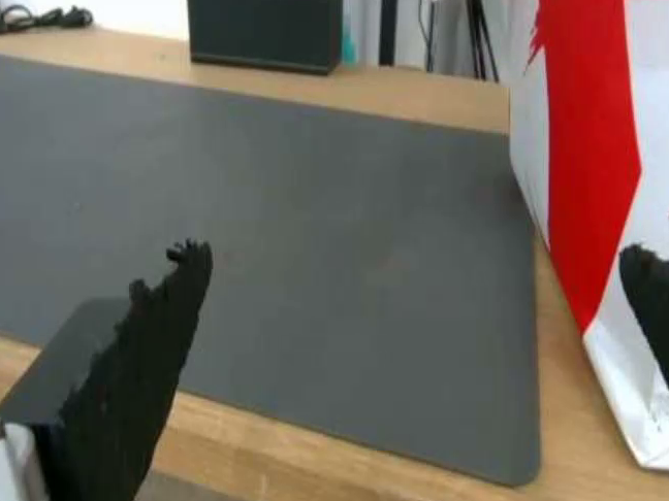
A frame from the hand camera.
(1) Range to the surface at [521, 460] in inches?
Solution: 8.1 in
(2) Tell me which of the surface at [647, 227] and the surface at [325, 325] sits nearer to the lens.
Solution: the surface at [647, 227]
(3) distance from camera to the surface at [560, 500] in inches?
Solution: 7.6 in
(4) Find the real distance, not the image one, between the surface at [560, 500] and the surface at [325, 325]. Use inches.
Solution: 5.1 in
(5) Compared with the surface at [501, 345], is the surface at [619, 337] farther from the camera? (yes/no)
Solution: no
